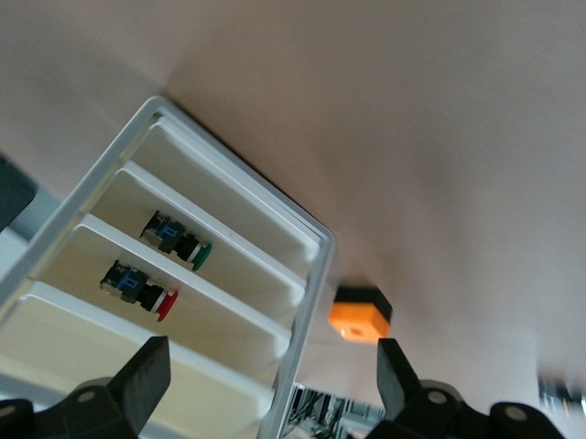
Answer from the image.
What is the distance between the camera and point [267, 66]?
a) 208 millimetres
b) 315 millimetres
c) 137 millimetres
b)
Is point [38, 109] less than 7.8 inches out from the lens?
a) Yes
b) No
b)
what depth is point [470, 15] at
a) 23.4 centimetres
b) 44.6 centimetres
a)
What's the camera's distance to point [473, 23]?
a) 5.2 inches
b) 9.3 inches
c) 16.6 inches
b)
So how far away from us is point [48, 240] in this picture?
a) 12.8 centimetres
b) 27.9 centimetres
b)
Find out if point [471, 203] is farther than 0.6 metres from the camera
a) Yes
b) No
b)
